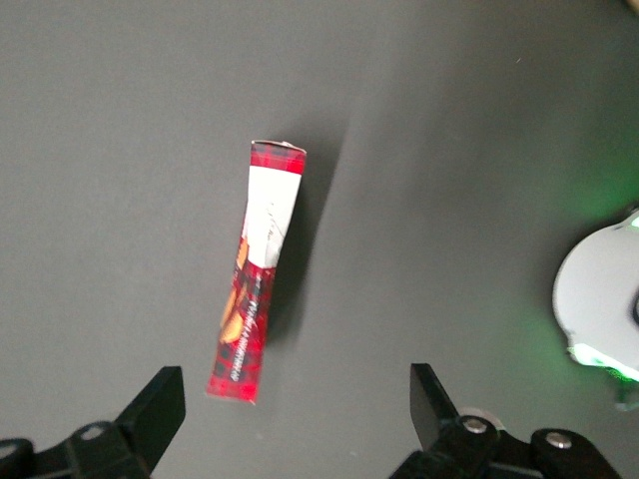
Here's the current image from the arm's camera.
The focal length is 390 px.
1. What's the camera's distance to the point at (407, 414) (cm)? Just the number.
44.8
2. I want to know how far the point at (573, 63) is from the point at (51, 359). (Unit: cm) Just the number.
61.3
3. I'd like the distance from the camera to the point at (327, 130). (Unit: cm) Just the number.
38.0
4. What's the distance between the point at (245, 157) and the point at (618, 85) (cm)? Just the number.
39.1
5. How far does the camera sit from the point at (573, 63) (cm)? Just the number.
39.0
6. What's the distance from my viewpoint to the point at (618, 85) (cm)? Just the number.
39.9
